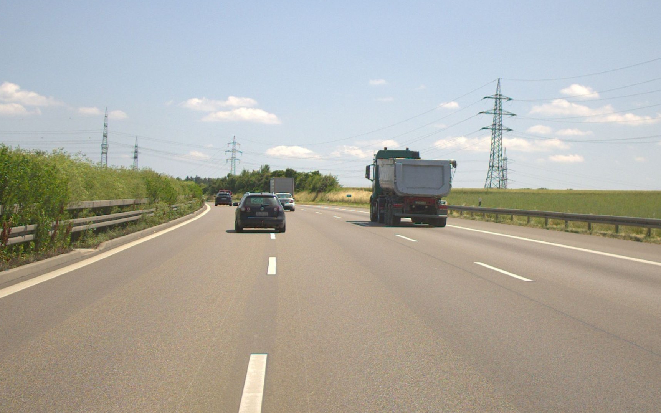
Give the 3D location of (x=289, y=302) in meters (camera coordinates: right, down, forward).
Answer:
(-0.58, 1.34, 18.48)

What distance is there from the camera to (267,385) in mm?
10849

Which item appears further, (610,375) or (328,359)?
(328,359)

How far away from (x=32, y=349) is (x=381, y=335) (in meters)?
3.79

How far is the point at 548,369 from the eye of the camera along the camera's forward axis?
1175 cm

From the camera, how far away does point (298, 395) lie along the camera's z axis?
10040 mm

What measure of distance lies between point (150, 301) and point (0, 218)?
645cm

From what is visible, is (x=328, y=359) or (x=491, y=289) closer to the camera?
(x=328, y=359)

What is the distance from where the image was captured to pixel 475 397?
10038mm

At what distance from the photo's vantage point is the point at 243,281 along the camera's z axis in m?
22.7

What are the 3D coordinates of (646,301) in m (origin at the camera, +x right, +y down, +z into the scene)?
(4.60, 1.38, 19.21)

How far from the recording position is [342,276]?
79.2 feet

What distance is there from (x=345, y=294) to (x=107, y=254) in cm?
1270

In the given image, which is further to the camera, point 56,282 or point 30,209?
point 30,209

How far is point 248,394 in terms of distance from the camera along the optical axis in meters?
10.1

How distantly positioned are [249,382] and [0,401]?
1.99m

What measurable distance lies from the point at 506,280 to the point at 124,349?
11757 millimetres

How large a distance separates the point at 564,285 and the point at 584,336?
771 cm

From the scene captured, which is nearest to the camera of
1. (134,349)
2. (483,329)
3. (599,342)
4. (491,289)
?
(134,349)

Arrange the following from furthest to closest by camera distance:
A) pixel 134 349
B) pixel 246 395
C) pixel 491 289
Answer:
pixel 491 289 > pixel 134 349 > pixel 246 395

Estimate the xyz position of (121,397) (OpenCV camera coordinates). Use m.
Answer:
(-1.59, 1.44, 9.95)

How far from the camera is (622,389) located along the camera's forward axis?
34.1ft

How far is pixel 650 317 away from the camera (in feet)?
54.8
